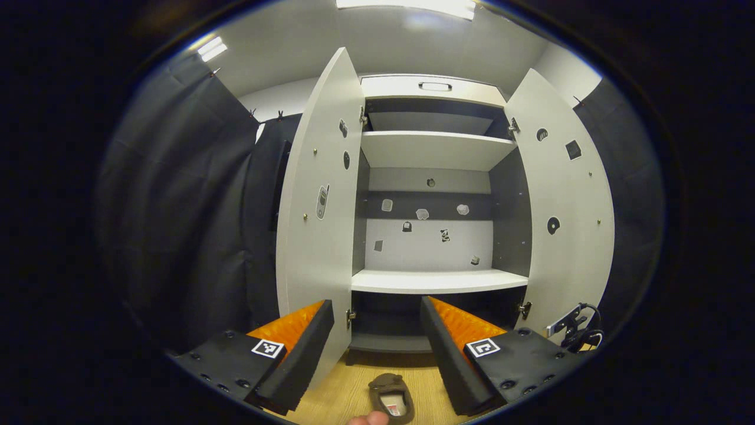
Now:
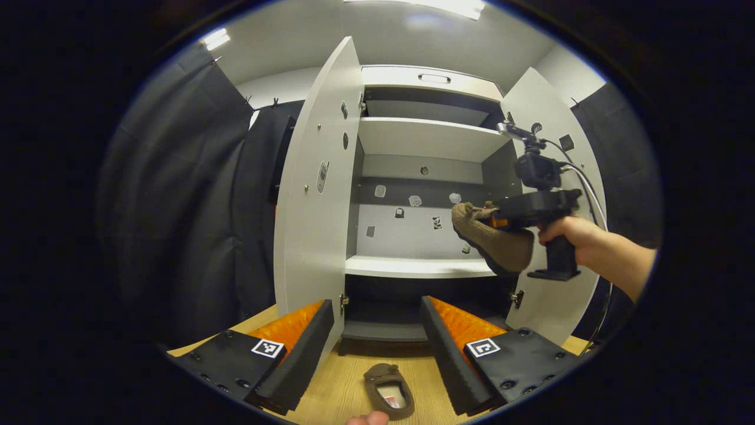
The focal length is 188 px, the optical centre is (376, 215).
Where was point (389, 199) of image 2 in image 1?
[396, 213]
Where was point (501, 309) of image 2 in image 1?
[508, 320]
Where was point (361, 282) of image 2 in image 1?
[368, 298]
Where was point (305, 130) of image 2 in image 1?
[300, 155]
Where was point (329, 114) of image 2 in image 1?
[327, 134]
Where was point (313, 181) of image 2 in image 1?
[313, 207]
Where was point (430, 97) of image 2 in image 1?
[432, 106]
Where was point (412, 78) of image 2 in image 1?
[412, 88]
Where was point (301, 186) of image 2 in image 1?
[300, 215]
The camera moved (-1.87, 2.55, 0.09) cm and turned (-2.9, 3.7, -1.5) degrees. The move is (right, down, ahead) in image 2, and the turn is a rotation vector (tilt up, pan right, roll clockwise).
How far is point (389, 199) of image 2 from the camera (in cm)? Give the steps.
Match in image 1: (396, 213)
Lens distortion: small
With the camera's turn undone = (396, 213) rotated by (2.9, -3.7, 1.5) degrees = (384, 204)
Shift in x = 384 - 389 = -5 px, too small to triangulate
Depth ≈ 76.3 cm
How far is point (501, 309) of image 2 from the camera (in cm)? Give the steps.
Match in image 1: (508, 320)
Lens distortion: too large to triangulate
Depth ≈ 47.6 cm
